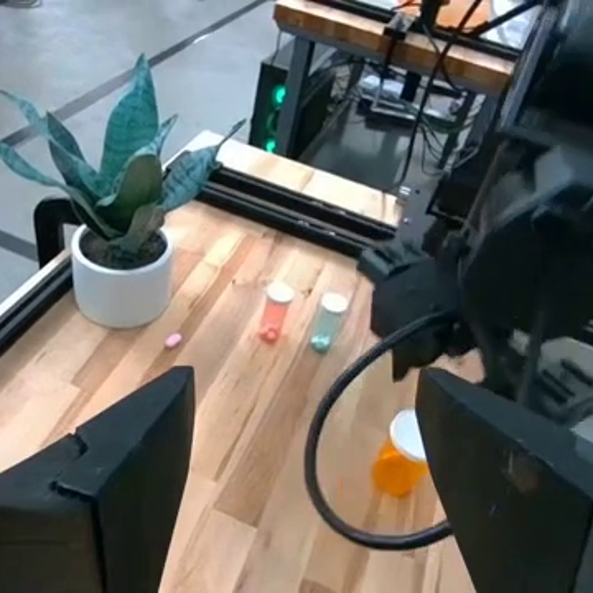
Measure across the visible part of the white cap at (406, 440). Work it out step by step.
Physical span: about 4.0 cm
Endpoints: (399, 413), (411, 459)
Span in the image = sqrt((411 - 399)^2 + (459 - 413)^2) = 48 px
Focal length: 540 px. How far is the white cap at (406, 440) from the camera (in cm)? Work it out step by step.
Depth = focal length * physical span / span in the image = 540 * 4.0 / 48 = 45.0 cm
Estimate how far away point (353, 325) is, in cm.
60.2
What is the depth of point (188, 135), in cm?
260.7
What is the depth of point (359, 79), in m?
2.63
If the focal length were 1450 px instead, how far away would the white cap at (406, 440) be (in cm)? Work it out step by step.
Depth = focal length * physical span / span in the image = 1450 * 4.0 / 48 = 120.8 cm
